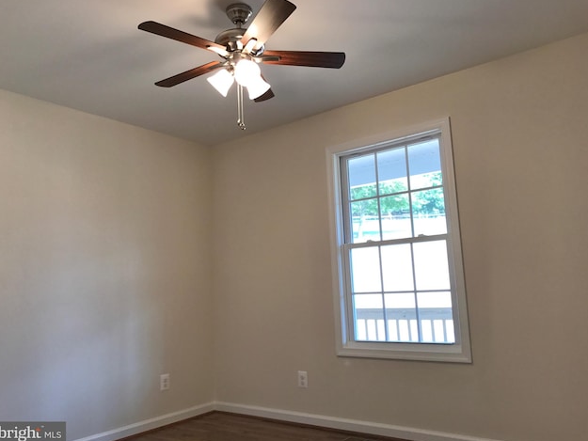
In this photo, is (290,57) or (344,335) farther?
(344,335)

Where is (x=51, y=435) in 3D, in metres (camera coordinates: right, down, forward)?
(-1.64, 1.46, 3.13)

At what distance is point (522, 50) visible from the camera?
297 centimetres

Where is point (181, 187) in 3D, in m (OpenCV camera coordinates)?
(-1.06, -0.31, 4.34)

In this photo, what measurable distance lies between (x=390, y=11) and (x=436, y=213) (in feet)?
4.74

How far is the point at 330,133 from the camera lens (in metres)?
3.84

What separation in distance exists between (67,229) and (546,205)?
3.29 m

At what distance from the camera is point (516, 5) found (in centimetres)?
245

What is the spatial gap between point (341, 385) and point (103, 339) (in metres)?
1.86

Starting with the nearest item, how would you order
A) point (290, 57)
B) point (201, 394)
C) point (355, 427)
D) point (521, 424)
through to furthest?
point (290, 57) → point (521, 424) → point (355, 427) → point (201, 394)

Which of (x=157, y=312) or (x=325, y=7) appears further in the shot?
(x=157, y=312)

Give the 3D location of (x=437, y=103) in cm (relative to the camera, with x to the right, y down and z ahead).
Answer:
(103, -83, 332)

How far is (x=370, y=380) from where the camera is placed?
3426 millimetres

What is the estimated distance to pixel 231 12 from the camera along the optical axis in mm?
2395

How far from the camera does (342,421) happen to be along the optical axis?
3.50 meters

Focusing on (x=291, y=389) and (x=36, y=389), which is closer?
(x=36, y=389)

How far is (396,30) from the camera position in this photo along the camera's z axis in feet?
8.75

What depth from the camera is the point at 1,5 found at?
90.1 inches

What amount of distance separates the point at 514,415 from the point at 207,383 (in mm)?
2602

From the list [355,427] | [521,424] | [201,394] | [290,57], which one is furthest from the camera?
[201,394]

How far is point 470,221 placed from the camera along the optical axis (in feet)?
10.2

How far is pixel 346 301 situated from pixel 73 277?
2.06 meters

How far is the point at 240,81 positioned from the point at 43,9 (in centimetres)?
108
